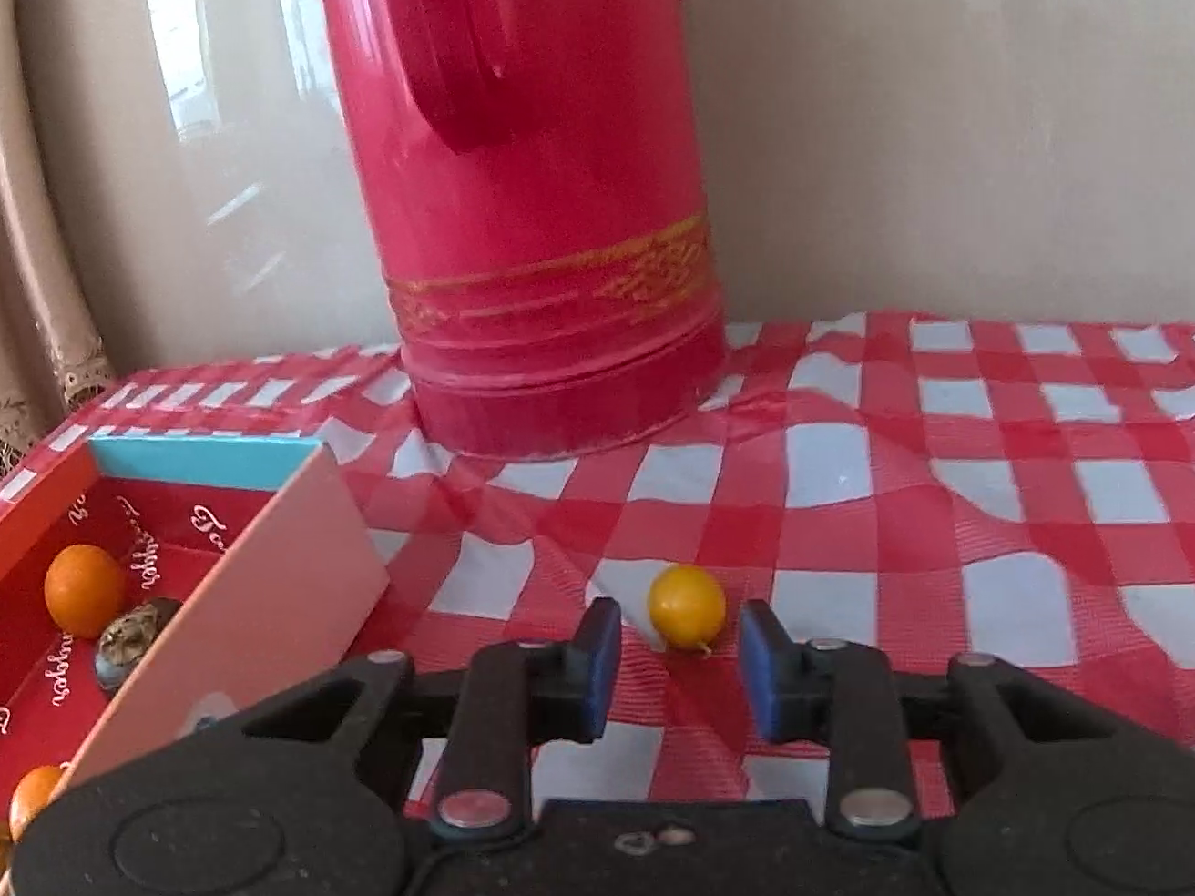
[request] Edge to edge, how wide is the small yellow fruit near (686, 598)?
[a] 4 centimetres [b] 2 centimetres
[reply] b
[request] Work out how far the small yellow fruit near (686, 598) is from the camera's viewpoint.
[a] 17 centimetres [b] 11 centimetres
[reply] a
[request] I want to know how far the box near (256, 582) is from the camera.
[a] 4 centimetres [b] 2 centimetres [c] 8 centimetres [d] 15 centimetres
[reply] d
